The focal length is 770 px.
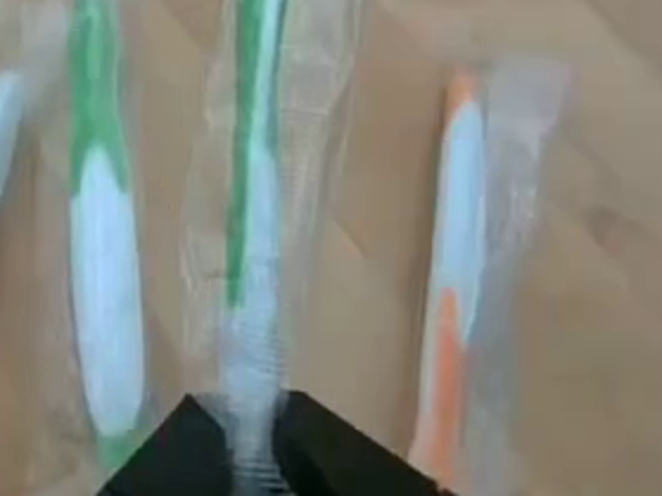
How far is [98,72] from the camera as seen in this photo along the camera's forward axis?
0.174m

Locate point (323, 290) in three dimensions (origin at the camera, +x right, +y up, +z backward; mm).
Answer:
(-2, -9, -164)

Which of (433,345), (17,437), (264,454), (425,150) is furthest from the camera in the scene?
(425,150)

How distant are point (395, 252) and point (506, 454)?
4.7 centimetres

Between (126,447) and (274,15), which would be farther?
(274,15)

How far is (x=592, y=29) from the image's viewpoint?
0.695 ft

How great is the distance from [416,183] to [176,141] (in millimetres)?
54

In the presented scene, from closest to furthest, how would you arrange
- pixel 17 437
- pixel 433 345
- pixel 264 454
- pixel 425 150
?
1. pixel 264 454
2. pixel 17 437
3. pixel 433 345
4. pixel 425 150

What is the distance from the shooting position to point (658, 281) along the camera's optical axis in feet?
0.606

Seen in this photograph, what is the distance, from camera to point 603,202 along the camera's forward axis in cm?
19.0

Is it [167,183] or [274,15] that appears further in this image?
[274,15]

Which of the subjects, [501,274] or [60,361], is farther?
[501,274]

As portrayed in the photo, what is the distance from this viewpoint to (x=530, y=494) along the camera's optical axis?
157 mm

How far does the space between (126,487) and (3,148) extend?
110mm

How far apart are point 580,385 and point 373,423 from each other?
0.045m

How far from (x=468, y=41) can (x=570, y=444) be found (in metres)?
0.098

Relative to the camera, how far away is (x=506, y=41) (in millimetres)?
204

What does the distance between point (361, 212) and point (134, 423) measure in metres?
0.068

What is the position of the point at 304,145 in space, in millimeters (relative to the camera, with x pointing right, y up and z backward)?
(-7, 23, -178)

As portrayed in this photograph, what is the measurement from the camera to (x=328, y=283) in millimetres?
165

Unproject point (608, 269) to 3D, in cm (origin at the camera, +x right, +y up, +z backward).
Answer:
(5.9, -0.5, -18.3)

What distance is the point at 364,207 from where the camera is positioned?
0.175 m

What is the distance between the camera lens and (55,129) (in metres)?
0.165
